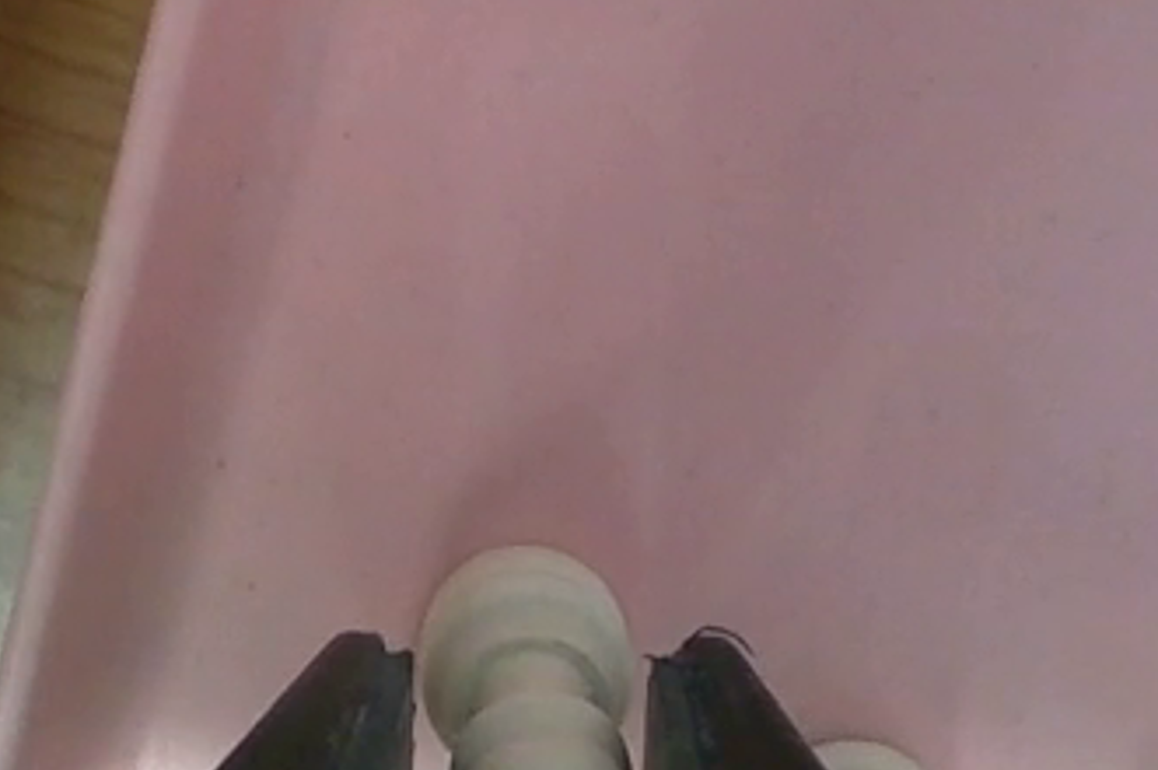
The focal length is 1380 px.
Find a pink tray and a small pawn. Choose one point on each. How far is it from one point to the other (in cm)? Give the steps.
Pink tray: pixel (897, 82), depth ≈ 9.8 cm
Small pawn: pixel (523, 635), depth ≈ 9.5 cm
Offset in the image plane ≈ 4.7 cm
Depth offset = 9.8 - 9.5 = 0.3 cm
Distance = sqrt(offset in the image plane^2 + depth offset^2) = sqrt(4.7^2 + 0.3^2) = 4.7 cm
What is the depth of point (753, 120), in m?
0.098
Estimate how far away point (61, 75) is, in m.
0.097
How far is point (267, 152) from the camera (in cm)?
9.5
